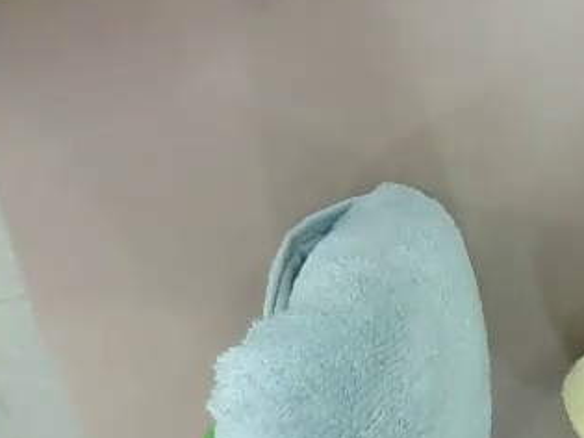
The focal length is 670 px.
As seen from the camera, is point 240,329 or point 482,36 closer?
point 482,36

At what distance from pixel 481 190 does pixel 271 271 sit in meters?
0.107

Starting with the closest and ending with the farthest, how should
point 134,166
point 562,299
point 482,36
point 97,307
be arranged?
point 482,36, point 562,299, point 134,166, point 97,307

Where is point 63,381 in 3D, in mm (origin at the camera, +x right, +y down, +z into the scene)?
(-135, 93, 371)

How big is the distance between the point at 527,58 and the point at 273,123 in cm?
11.7

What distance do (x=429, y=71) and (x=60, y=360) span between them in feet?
0.840

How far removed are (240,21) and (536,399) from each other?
0.234 meters

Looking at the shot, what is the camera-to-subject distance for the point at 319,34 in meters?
0.289

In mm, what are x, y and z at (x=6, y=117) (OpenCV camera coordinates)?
(-152, -53, 332)

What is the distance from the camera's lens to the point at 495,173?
290mm

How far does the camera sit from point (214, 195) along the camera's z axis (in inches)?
12.60

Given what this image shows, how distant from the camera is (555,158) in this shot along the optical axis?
0.927 feet

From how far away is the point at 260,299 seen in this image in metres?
0.330

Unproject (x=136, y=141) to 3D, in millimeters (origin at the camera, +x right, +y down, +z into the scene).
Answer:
(-76, -37, 321)

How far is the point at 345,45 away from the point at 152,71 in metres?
0.092

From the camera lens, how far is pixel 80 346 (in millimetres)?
362

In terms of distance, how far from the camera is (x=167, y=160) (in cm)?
32.0

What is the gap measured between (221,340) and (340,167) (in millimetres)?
110

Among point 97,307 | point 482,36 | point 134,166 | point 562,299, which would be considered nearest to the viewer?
point 482,36

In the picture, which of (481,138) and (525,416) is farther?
(525,416)

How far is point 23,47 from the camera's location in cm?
31.9

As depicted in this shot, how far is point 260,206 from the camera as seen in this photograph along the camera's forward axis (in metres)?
0.317
